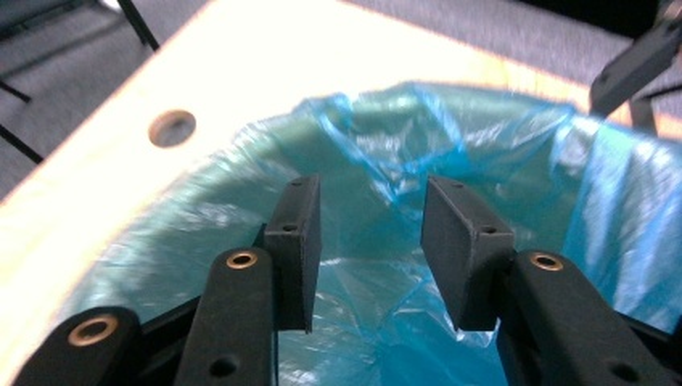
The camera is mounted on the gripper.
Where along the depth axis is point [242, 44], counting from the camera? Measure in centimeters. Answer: 41 centimeters
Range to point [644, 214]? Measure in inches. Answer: 4 inches
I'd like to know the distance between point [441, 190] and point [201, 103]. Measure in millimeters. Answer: 339 millimeters
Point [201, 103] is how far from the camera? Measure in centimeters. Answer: 37 centimeters
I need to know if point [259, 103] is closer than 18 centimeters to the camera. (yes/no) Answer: no
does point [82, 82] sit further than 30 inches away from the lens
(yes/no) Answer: yes
